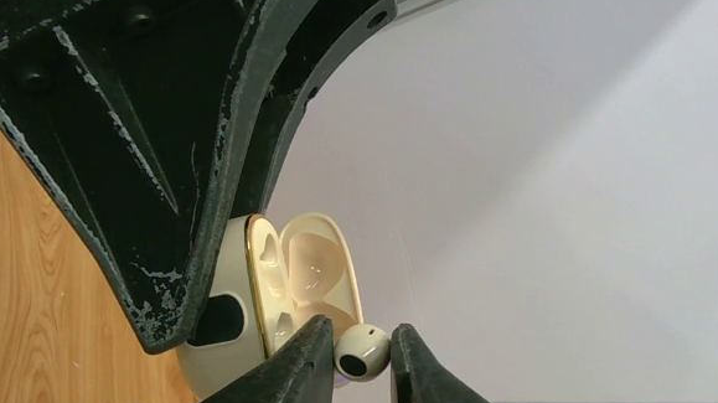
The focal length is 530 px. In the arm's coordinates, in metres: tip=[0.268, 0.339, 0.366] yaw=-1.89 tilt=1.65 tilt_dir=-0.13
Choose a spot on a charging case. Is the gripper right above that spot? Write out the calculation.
Charging case: at (287, 282)
Spot straight below the gripper: (360, 331)
Gap right in the picture ~ -0.014 m
Gap up in the picture ~ 0.014 m
Picture right, in the arm's axes = (cos(yaw), sin(yaw)) = (cos(-1.89), sin(-1.89)) = (-0.314, -0.949)
Picture up, in the arm's axes = (-sin(yaw), cos(yaw)) = (0.949, -0.314)
Move = gap right * picture right + gap up * picture up = -0.014 * (-0.314, -0.949) + 0.014 * (0.949, -0.314) = (0.018, 0.009) m
New position = tip + move = (0.268, 0.339) + (0.018, 0.009) = (0.286, 0.348) m
Distance to move = sqrt(0.018**2 + 0.009**2) = 0.02012 m
Lined up (within 0.02 m)? 0.02012 >= 0.02, so no
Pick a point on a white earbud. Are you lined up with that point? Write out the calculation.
White earbud: at (362, 347)
Spot straight below the gripper: (360, 331)
Gap right in the picture ~ -0.005 m
Gap up in the picture ~ -0.011 m
Picture right, in the arm's axes = (cos(yaw), sin(yaw)) = (cos(-1.89), sin(-1.89)) = (-0.314, -0.949)
Picture up, in the arm's axes = (-sin(yaw), cos(yaw)) = (0.949, -0.314)
Move = gap right * picture right + gap up * picture up = -0.005 * (-0.314, -0.949) + (-0.011) * (0.949, -0.314) = (-0.009, 0.008) m
New position = tip + move = (0.268, 0.339) + (-0.009, 0.008) = (0.259, 0.347) m
Distance to move = sqrt((-0.009)**2 + 0.008**2) = 0.012 m
Lined up (within 0.02 m)? 0.012 < 0.02, so yes
